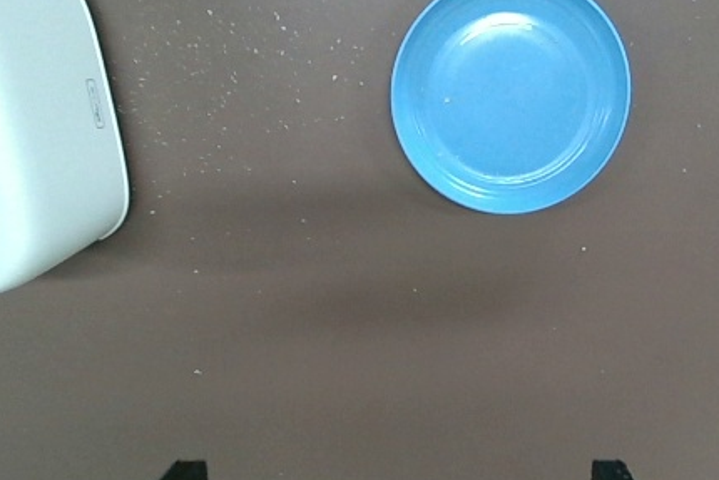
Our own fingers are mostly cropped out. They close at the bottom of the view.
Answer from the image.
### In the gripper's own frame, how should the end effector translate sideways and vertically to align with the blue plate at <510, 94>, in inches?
2.6 inches to the right and 5.5 inches up

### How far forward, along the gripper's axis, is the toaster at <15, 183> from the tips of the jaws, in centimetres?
23.7 centimetres

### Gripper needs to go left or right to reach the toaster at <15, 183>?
Left

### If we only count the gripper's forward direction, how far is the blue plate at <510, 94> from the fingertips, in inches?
15.7 inches

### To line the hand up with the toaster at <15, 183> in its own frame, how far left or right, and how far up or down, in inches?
10.0 inches to the left and 2.7 inches up

